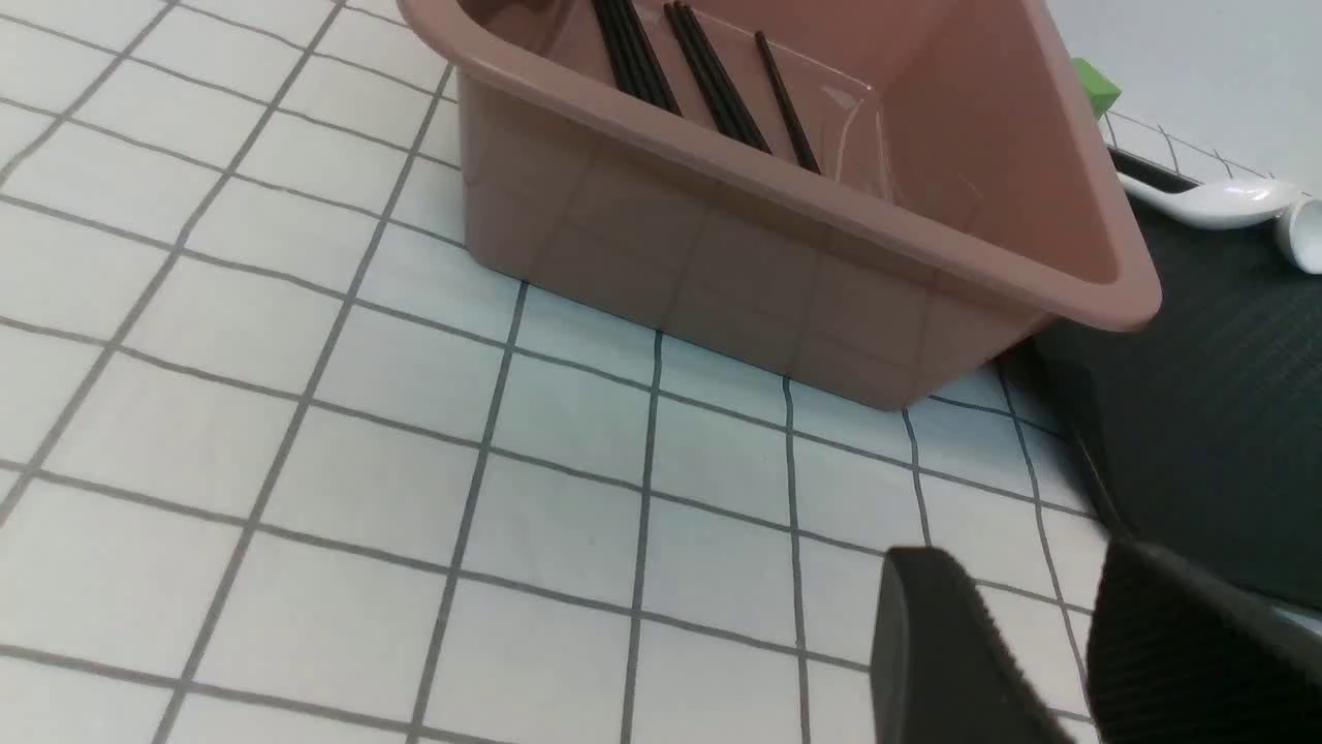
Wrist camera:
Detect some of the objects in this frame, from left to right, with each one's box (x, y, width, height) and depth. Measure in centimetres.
1. brown plastic bin: [400, 0, 761, 409]; 39.3 cm
2. black chopstick: [593, 0, 55, 100]; 41.0 cm
3. black chopstick: [619, 0, 64, 116]; 41.1 cm
4. black chopstick: [663, 3, 87, 141]; 41.7 cm
5. black chopstick: [675, 2, 95, 151]; 41.4 cm
6. black chopstick: [755, 31, 66, 143]; 42.3 cm
7. black tray: [1032, 204, 290, 406]; 37.9 cm
8. green object: [1072, 58, 50, 61]; 52.9 cm
9. white spoon: [1118, 174, 185, 55]; 51.4 cm

